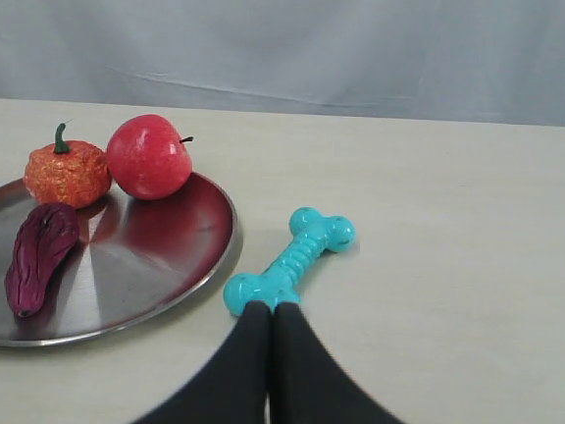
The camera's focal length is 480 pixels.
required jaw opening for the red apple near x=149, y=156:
0.080 meters.
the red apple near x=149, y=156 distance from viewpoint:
0.452 meters.
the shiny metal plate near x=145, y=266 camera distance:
0.407 meters.
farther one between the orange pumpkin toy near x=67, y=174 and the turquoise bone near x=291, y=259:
The orange pumpkin toy.
